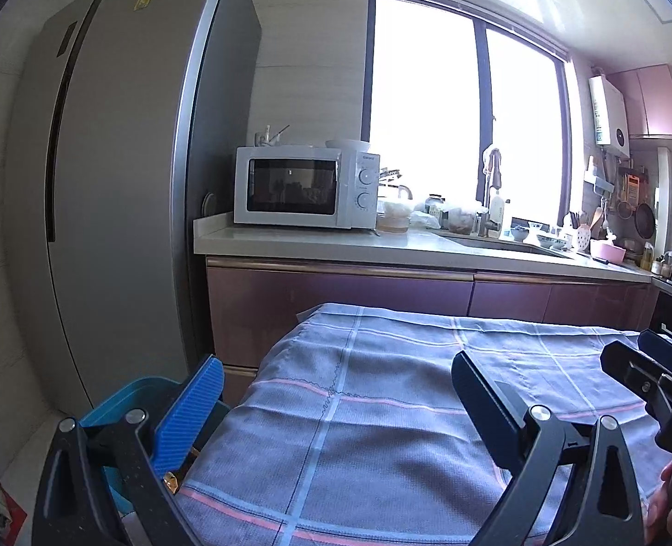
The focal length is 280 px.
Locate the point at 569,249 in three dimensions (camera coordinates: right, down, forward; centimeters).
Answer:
(133.7, -13.9, 121.3)

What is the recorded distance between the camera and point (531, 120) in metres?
1.237

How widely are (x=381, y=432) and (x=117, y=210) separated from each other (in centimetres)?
70.6

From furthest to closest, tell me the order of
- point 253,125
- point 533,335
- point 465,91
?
point 465,91, point 253,125, point 533,335

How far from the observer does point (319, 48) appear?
0.998 meters

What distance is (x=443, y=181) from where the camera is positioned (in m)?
1.306

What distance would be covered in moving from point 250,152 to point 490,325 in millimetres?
786

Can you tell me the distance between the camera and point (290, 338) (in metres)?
0.383

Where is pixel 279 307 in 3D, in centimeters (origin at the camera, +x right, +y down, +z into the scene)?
(-14.3, 8.7, 71.0)

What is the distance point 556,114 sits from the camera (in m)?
1.217

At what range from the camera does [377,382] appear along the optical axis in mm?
300

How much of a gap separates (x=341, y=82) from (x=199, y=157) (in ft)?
2.551

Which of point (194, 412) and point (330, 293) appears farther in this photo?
point (330, 293)

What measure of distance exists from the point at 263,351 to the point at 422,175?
1.082 metres

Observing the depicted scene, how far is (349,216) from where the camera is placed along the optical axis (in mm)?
849

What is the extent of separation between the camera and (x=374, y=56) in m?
1.099

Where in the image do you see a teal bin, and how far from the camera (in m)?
[117,402], 0.270 m

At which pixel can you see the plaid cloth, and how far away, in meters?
[380, 414], 0.249 meters

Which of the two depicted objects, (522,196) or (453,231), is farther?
(522,196)
